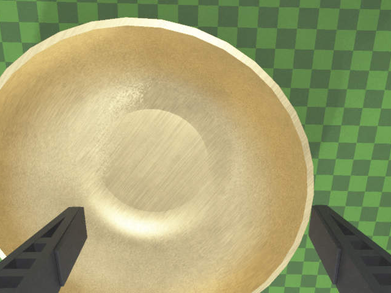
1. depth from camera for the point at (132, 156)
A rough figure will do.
About 22 centimetres.
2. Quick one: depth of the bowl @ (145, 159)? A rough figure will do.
About 22 centimetres.
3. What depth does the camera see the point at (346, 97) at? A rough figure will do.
About 21 centimetres.
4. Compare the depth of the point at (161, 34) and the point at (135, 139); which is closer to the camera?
The point at (161, 34).
